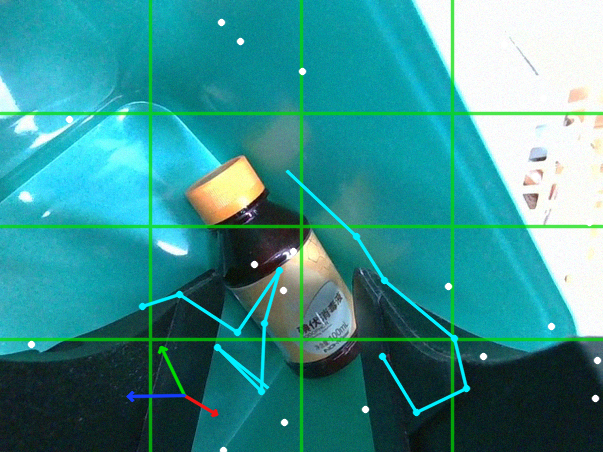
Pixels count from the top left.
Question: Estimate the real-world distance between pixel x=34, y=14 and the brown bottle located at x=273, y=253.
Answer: Around 124 mm.

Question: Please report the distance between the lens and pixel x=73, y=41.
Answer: I'd estimate 140 mm.

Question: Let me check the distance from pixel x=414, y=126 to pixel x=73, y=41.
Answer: They're about 134 mm apart.

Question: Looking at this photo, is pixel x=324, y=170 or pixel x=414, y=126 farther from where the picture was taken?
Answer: Pixel x=324, y=170 sits farther back.

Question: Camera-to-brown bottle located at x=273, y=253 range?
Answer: I'd say 141 mm.

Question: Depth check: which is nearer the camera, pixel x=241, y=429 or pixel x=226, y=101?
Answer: Looks like pixel x=226, y=101.

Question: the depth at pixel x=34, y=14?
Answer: The depth is 134 mm.

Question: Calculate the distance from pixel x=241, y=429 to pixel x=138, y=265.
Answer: It's about 97 mm.

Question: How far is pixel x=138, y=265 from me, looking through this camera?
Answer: 156 mm or so.

